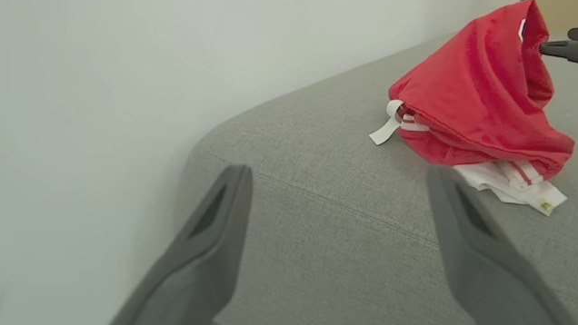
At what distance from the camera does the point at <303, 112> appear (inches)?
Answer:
21.9 in
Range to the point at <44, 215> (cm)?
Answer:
52.3 cm
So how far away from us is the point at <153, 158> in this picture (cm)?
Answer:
60.1 cm
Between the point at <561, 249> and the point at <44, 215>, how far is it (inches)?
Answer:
20.1 in
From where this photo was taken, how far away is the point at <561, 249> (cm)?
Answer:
32.9 cm
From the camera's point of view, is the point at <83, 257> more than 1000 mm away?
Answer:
no
